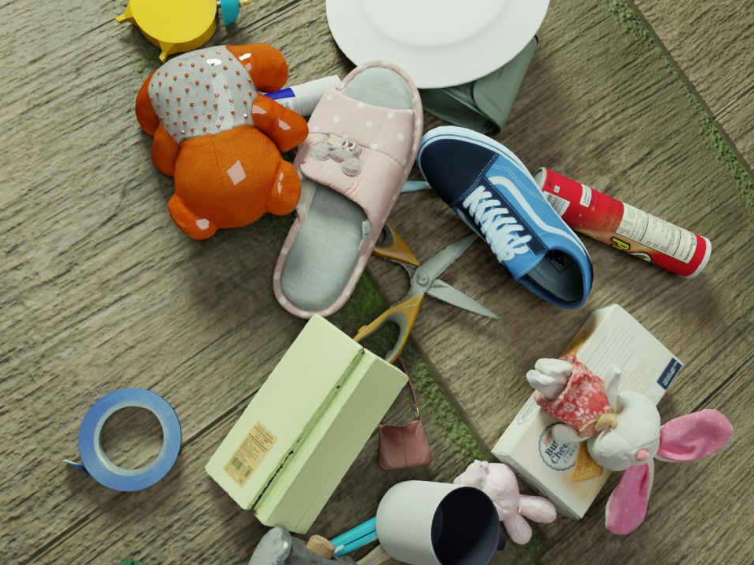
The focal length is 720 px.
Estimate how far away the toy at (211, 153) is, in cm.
69.6
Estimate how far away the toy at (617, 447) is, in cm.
70.0
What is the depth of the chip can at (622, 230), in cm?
81.6
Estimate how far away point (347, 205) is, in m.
0.690
